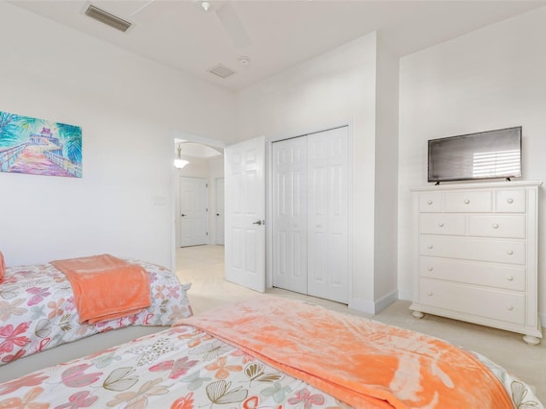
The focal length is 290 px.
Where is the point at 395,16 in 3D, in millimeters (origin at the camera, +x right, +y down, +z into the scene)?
(1175, -1803, 2735)

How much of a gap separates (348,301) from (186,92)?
11.1 ft

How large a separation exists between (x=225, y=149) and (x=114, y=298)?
2.84 m

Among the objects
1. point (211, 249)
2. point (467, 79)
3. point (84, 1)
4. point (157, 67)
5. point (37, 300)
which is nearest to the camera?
point (37, 300)

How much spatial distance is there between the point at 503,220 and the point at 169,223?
3.54 meters

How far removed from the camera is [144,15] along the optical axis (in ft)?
7.82

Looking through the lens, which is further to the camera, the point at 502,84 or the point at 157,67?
the point at 157,67

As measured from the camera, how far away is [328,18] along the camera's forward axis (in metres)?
2.76

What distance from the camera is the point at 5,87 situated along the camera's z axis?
2570 mm

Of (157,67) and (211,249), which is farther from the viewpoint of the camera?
(211,249)

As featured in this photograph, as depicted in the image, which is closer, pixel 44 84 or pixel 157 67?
pixel 44 84

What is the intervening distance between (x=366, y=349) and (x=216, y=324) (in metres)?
0.61

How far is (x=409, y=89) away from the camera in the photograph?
340 cm

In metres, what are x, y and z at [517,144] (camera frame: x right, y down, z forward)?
(2.23, -0.55, 2.60)

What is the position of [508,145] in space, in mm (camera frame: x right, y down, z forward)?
(2191, -549, 2647)

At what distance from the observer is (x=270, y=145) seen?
13.2ft

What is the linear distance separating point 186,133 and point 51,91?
147cm

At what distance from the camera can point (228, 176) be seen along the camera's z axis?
4.30 metres

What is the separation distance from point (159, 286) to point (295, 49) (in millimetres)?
2899

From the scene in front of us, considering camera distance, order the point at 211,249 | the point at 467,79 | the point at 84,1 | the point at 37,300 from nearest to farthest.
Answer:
the point at 37,300 → the point at 84,1 → the point at 467,79 → the point at 211,249

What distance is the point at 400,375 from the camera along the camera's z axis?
0.82 meters

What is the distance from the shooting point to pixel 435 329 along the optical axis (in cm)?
261

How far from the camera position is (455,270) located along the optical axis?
8.74 ft
